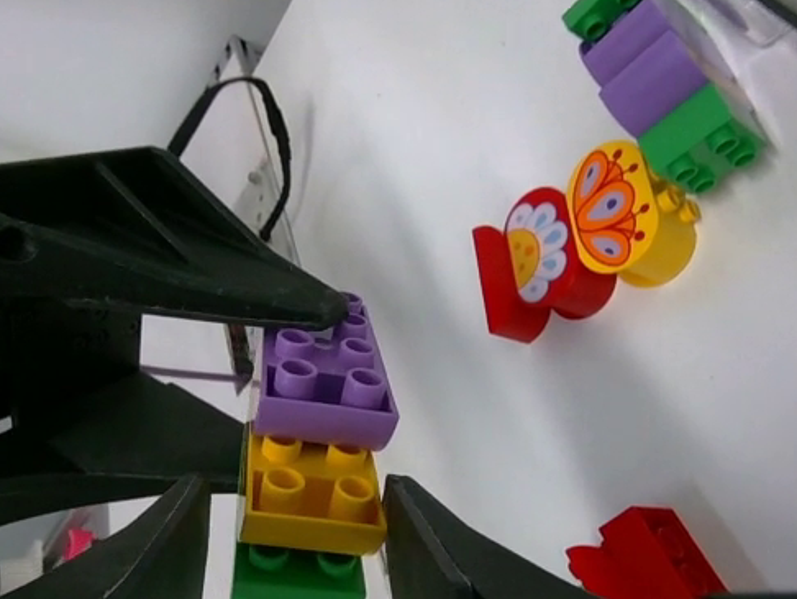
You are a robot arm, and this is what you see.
1. in the photo, does the purple brick seen at 325,388 have to go down or up to get to the red lego seen at 650,568?
down
2. Horizontally in the photo, is the path from the red lego seen at 650,568 to the purple brick seen at 325,388 to the right or to the left?
left
3. Is the green brick seen at 274,578 more than 1 cm from the gripper's fingertips in a straight line? Answer yes or no.
Yes.
4. The green brick seen at 274,578 is the target. Does the red lego seen at 650,568 need to go farther from the camera or closer to it to reach it? Answer with one word.
closer
5. Suppose the purple brick seen at 325,388 doesn't move. Would the red lego seen at 650,568 have to travel farther from the camera or closer to the camera to reach it?
closer
